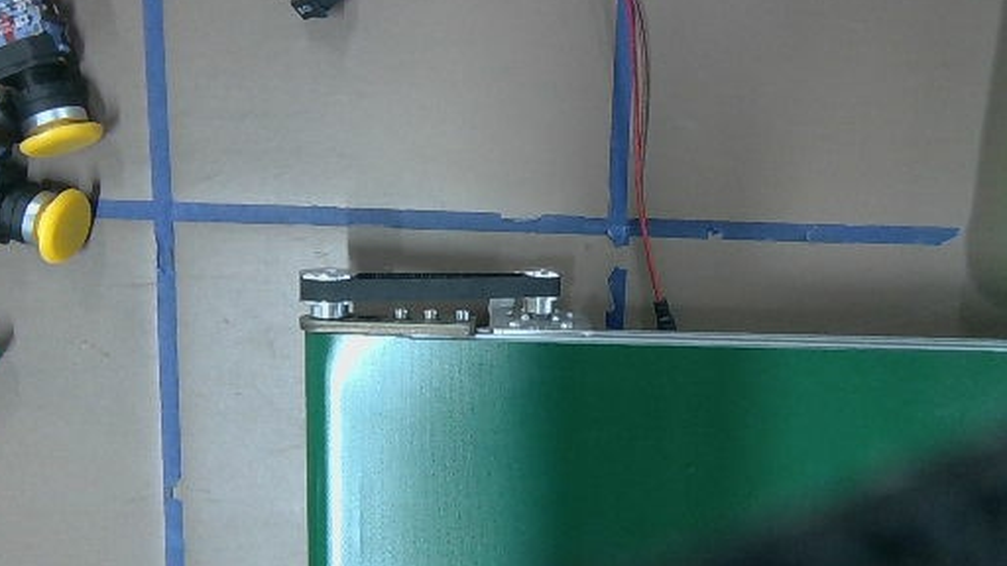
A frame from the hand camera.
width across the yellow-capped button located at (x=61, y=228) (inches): 1.4
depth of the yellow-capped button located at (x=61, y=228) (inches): 17.9
